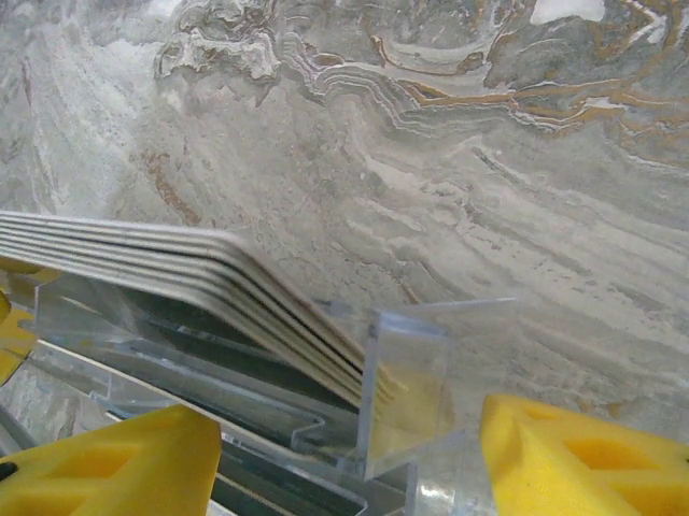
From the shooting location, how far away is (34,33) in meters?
0.350

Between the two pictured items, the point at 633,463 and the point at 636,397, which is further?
the point at 636,397

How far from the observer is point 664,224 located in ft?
0.383

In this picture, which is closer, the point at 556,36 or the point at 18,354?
the point at 556,36

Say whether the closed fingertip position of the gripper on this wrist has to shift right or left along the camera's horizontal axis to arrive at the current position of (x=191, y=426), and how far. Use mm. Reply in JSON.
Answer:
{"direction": "left", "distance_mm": 31}

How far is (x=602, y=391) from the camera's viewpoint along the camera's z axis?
0.401 feet

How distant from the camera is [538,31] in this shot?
0.138 m

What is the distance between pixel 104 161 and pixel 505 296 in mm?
266

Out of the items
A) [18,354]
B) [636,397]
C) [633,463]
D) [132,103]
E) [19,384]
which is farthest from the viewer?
[19,384]

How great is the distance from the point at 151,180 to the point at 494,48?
0.198 m

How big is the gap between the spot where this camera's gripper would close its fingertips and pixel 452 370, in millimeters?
64

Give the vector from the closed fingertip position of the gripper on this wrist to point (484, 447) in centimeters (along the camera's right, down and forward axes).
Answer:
(3.0, 0.7, 0.0)

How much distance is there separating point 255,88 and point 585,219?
0.159 metres

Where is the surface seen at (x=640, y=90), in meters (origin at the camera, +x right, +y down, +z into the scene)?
(0.086, -0.049, 0.122)

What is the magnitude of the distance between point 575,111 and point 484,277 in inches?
2.34

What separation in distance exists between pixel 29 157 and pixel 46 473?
370 mm

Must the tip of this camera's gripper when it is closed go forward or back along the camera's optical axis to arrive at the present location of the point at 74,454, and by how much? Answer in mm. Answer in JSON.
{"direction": "back", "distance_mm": 24}

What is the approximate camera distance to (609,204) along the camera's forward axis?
124mm

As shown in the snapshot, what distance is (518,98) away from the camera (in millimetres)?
140

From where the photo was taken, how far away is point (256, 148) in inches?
8.01

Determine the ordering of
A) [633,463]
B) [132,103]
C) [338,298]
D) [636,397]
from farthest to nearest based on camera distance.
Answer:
[132,103], [338,298], [636,397], [633,463]

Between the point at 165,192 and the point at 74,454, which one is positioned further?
the point at 165,192

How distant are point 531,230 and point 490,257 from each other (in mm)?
16

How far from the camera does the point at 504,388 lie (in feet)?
0.449

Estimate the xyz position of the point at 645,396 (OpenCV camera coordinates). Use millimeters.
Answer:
(84, 39, 117)

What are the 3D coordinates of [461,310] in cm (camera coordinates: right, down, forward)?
(4.0, 1.8, 14.6)

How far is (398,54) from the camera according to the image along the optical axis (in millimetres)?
165
